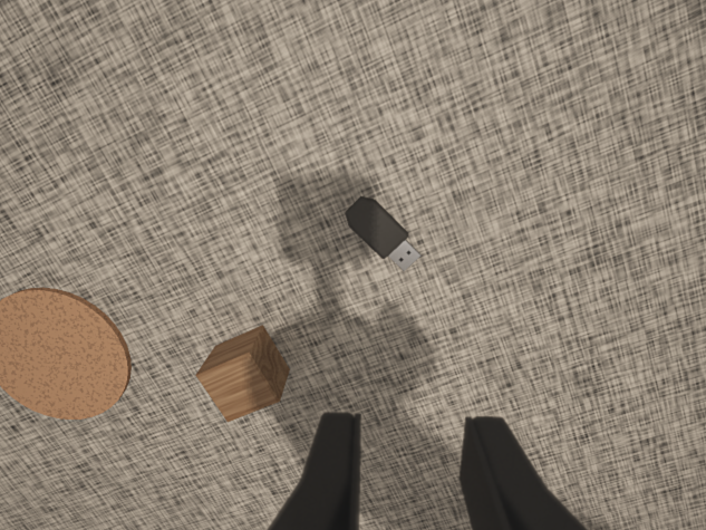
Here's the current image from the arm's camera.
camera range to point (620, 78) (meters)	0.194
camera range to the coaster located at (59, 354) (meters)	0.246
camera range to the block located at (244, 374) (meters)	0.214
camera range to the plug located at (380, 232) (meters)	0.213
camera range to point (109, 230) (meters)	0.225
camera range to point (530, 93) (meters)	0.197
